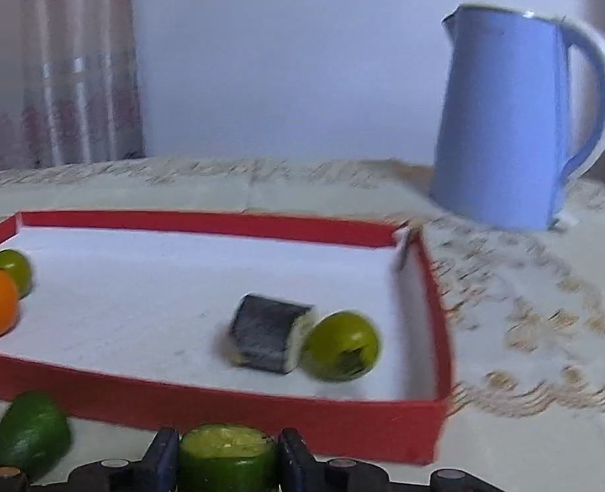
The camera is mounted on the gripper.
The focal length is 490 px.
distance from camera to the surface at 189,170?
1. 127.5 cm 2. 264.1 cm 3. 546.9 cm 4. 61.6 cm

4

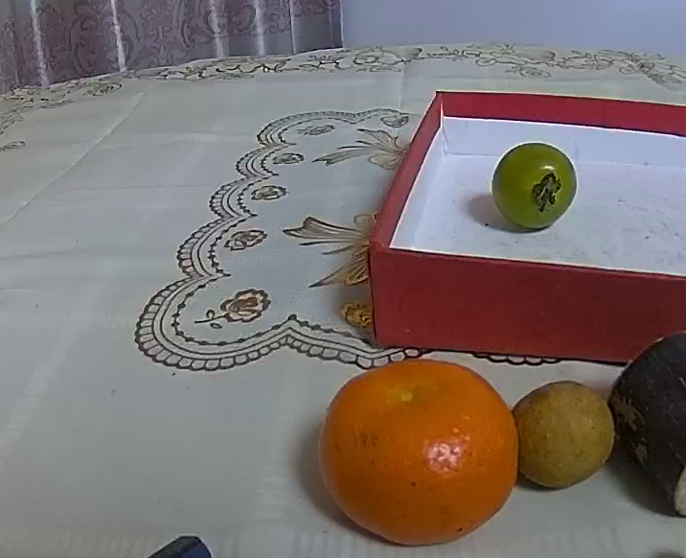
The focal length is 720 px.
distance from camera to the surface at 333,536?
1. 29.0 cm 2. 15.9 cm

2

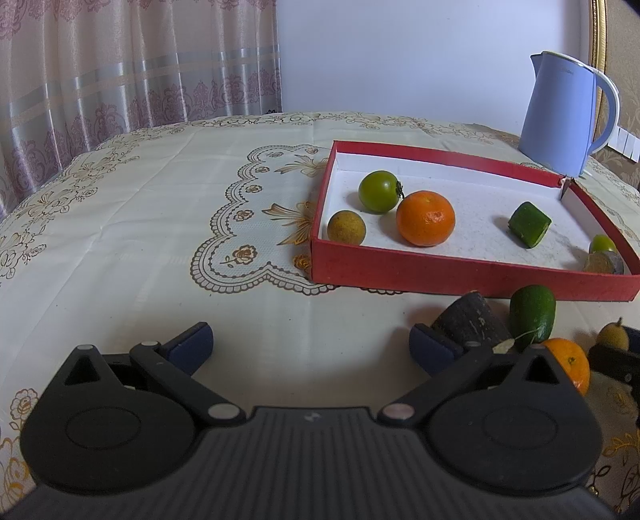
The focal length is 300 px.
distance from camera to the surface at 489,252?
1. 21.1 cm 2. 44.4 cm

1

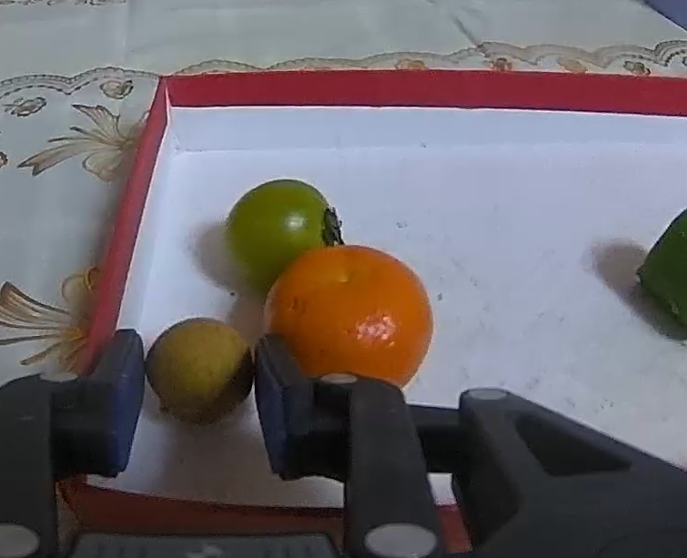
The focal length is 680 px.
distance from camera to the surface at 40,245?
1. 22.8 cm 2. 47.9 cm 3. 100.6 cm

1

